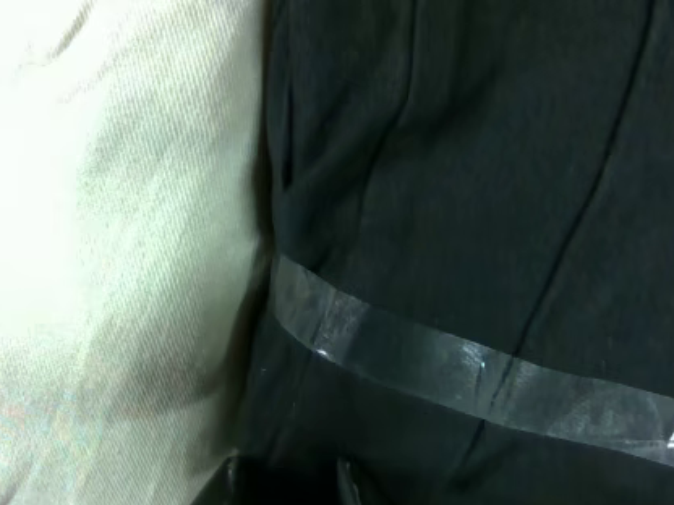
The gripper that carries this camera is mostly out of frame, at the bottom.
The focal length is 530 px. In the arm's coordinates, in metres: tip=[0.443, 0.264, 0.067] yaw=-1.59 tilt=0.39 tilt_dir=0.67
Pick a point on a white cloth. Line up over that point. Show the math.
White cloth: at (26, 264)
Where the gripper would land: (317, 457)
Error right in the image ≈ -0.061 m
Error up in the image ≈ 0.037 m
Image right, in the arm's axes = (cos(yaw), sin(yaw)) = (cos(-1.59), sin(-1.59)) = (-0.019, -1.000)
Image up, in the arm's axes = (-sin(yaw), cos(yaw)) = (1.000, -0.019)
Move = error right × image right + error up × image up = -0.061 × (-0.019, -1.000) + 0.037 × (1.000, -0.019) = (0.038, 0.060) m
New position = tip + move = (0.443, 0.264) + (0.038, 0.060) = (0.481, 0.324) m
Length of the move = √(0.038² + 0.060²) = 0.071 m
Already lined up (within 0.02 m)? 0.071 ≥ 0.02, so no
